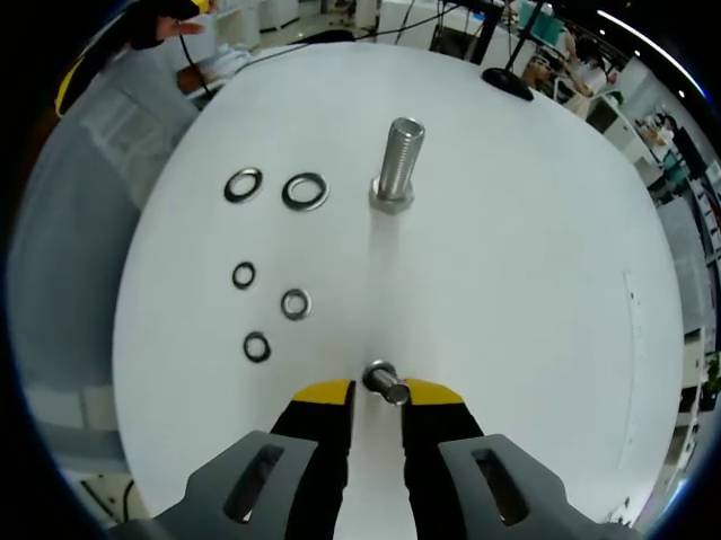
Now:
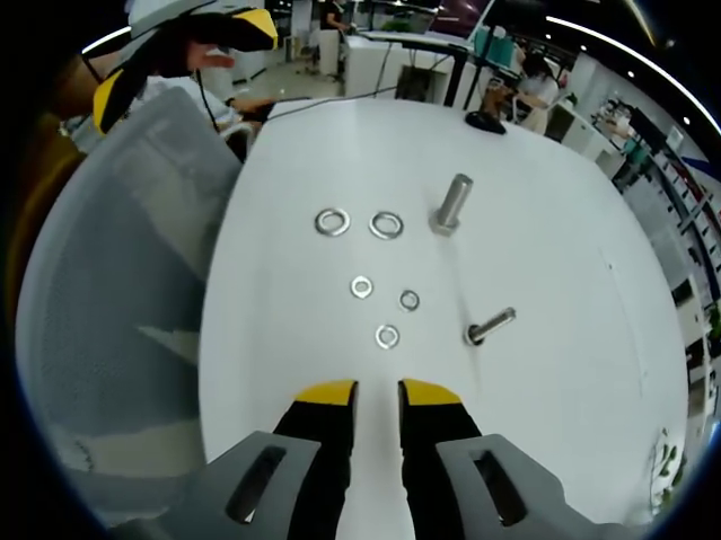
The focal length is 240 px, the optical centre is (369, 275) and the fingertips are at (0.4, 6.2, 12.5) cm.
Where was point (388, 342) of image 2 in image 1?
[255, 354]
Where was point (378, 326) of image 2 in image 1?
[248, 329]
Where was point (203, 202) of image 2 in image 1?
[145, 165]
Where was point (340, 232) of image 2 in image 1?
[248, 198]
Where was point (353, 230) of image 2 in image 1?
[263, 195]
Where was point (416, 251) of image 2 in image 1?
[336, 229]
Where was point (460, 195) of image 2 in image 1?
[405, 154]
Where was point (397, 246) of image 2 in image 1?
[311, 219]
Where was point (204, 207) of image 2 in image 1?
[146, 171]
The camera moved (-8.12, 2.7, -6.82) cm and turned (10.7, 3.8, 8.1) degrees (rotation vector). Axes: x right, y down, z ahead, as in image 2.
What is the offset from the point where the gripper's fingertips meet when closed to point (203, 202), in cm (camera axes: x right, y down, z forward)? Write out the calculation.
In image 1: (145, 165)
Lens distortion: too large to triangulate
Depth ≈ 22.4 cm
Right of the camera ≈ -19.5 cm
Down from the camera ≈ -8.6 cm
Offset = (right, down, depth) - fingertips = (-19.5, -8.6, 22.4) - (0.4, 6.2, 12.5) = (-19.9, -14.8, 9.9) cm
Is that point where the fingertips would close? no
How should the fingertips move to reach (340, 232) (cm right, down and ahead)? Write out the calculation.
In image 1: (248, 198)
Lens distortion: too large to triangulate
Depth ≈ 22.9 cm
Right of the camera = (x - centre x) × depth / focal length = (340 - 369) × 22.9 / 240 = -2.8 cm
Down from the camera = (y - centre y) × depth / focal length = (232 - 275) × 22.9 / 240 = -4.1 cm
Offset = (right, down, depth) - fingertips = (-2.8, -4.1, 22.9) - (0.4, 6.2, 12.5) = (-3.2, -10.3, 10.4) cm
Is that point where the fingertips would close? no
